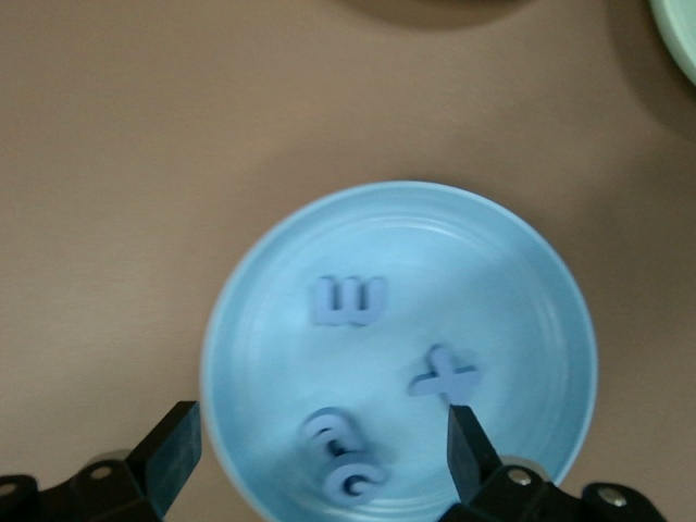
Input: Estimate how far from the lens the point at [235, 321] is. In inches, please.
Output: 8.4
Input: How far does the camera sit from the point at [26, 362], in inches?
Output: 9.1
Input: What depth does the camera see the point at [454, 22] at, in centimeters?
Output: 22.3
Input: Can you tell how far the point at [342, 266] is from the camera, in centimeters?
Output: 22.5
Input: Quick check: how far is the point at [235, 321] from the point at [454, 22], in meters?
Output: 0.194
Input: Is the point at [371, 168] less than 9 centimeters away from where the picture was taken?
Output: nope
